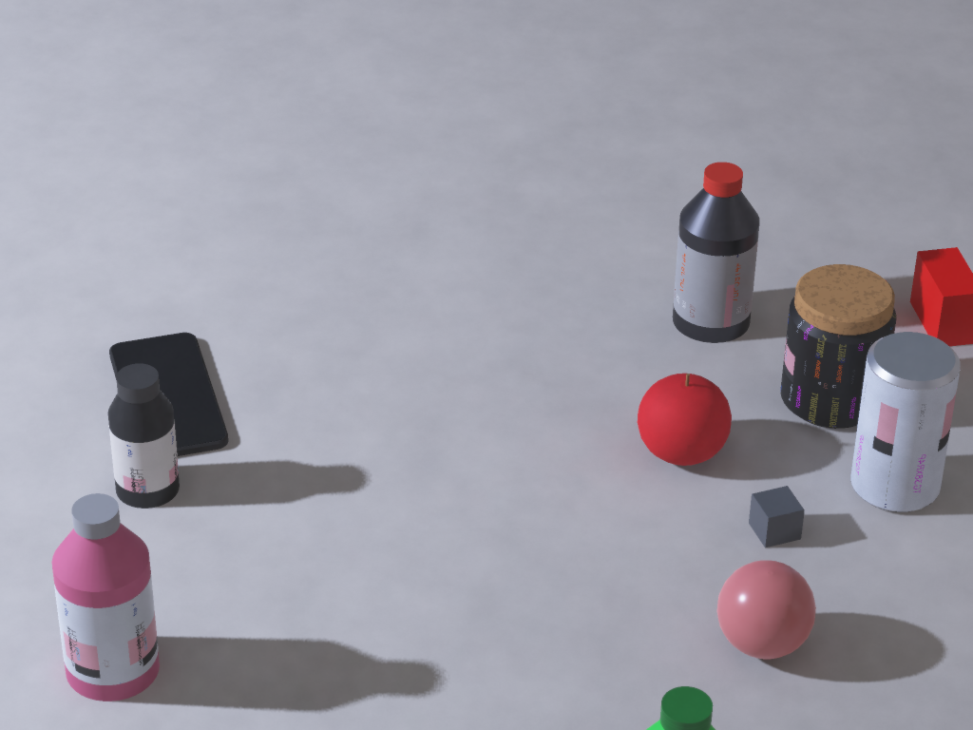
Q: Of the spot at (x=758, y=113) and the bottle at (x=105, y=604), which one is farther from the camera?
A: Probably the spot at (x=758, y=113).
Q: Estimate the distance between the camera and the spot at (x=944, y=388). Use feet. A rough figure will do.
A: The depth is 6 ft.
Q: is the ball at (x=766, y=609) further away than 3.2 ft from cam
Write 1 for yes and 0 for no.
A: 1
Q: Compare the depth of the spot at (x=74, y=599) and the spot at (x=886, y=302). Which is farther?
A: The spot at (x=886, y=302) is further.
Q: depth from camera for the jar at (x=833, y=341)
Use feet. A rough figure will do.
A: It's roughly 6 ft from the lens.
